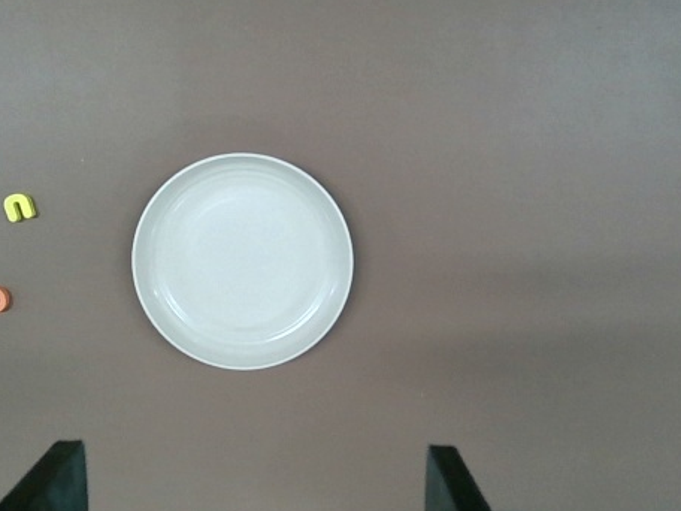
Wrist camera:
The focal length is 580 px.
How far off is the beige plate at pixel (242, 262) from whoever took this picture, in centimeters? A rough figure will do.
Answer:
54 cm
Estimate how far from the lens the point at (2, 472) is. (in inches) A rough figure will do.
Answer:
22 in
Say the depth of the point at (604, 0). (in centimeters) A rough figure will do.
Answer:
53 cm
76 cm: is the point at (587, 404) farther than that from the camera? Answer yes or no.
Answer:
No
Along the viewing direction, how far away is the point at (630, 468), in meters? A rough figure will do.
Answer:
0.61 m
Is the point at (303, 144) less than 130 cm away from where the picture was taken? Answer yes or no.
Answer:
Yes
